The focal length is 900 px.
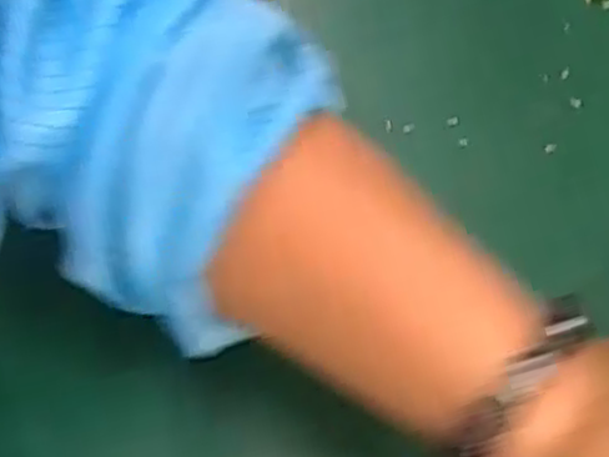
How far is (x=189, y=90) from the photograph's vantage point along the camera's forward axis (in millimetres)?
254

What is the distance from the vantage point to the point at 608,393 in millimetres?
226

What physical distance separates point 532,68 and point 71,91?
0.790ft

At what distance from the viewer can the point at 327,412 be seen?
1.221 feet

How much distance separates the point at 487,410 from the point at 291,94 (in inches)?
3.98

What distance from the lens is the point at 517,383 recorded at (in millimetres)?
219

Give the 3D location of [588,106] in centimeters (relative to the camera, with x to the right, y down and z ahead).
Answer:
(13.1, -5.6, 40.2)

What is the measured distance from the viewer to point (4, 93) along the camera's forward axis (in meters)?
0.24

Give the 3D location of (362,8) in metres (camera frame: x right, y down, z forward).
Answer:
(0.029, -0.110, 0.439)

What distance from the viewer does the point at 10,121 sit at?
242mm

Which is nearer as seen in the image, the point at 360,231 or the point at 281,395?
the point at 360,231

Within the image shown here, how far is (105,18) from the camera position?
25.0 centimetres

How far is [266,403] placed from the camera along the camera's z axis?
0.37 meters

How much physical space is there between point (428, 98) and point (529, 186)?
61 millimetres

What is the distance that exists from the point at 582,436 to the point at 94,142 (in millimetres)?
147

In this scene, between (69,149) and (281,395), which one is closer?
(69,149)

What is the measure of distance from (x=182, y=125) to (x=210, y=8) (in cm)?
4.0

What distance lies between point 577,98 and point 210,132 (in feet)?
0.71

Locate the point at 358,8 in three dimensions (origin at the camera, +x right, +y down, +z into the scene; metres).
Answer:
(0.027, -0.110, 0.439)

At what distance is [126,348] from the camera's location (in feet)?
1.24

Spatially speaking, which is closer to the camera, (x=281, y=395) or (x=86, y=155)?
(x=86, y=155)
